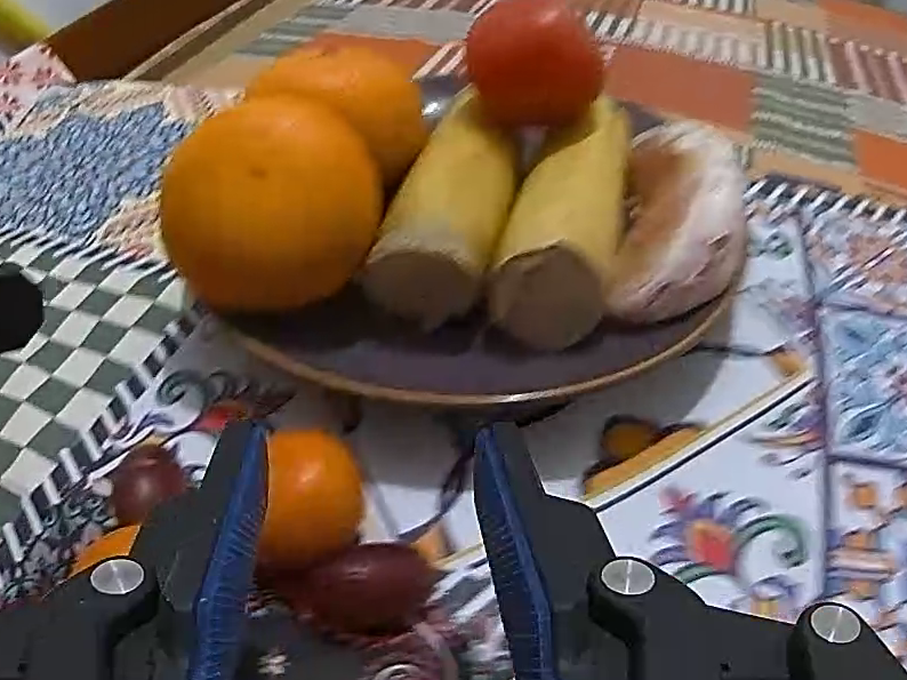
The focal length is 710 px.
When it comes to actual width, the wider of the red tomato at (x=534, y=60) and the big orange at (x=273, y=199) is the big orange.
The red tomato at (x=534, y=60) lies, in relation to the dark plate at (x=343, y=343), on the right side of it in the image.
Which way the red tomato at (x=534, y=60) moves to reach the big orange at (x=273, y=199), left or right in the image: left.
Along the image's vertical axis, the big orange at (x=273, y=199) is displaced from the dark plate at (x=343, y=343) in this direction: up.
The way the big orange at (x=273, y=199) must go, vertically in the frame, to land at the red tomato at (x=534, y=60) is up.
